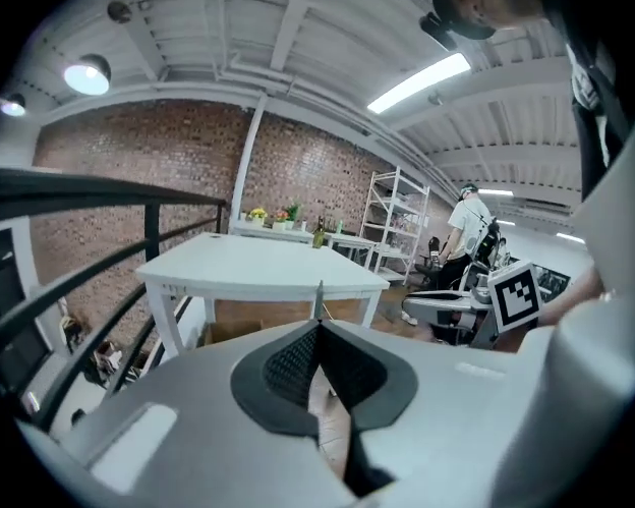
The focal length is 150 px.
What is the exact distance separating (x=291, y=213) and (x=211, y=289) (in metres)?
1.24

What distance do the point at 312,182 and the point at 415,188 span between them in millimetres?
1693

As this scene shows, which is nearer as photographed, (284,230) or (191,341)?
(191,341)

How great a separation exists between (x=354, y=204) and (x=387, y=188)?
77.5cm

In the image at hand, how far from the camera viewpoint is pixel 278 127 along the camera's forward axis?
5.405 feet

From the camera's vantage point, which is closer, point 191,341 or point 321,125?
point 191,341

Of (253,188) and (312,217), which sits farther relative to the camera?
(312,217)

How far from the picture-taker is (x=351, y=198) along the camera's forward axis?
2386 mm

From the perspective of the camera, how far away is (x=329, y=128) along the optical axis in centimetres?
188.0

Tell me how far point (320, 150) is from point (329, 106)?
0.62 meters

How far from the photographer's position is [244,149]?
1.49 meters

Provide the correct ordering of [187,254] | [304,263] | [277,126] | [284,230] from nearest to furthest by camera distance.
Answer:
1. [187,254]
2. [304,263]
3. [284,230]
4. [277,126]

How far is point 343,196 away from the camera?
7.630 ft

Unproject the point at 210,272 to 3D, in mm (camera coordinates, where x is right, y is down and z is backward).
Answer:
(-279, 50, -351)

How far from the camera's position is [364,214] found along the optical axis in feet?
8.31

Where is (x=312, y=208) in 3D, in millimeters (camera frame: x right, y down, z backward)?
(-66, -672, -2184)

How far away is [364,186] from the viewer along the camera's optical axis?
2423mm

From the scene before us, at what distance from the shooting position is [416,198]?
303.6cm

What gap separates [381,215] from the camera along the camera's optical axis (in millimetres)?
2723

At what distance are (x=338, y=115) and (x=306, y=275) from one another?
2501 mm

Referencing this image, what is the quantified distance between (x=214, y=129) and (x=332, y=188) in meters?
1.82

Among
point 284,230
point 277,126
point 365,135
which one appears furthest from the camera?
point 365,135

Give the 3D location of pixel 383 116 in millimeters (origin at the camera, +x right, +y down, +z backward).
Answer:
(994, -2054, -1718)
